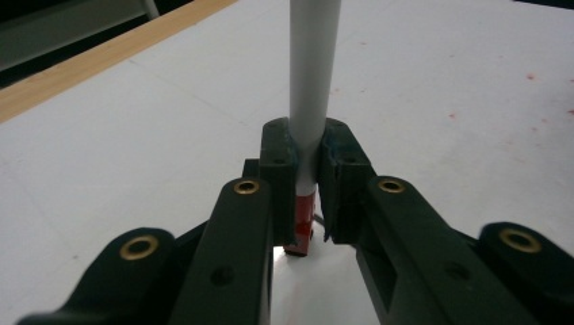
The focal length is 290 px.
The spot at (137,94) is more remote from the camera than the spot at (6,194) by 5.8 cm.
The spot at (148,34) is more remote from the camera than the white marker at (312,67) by 25.8 cm.
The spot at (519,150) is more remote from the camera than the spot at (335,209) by 8.9 cm.
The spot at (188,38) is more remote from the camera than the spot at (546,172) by 13.0 cm.
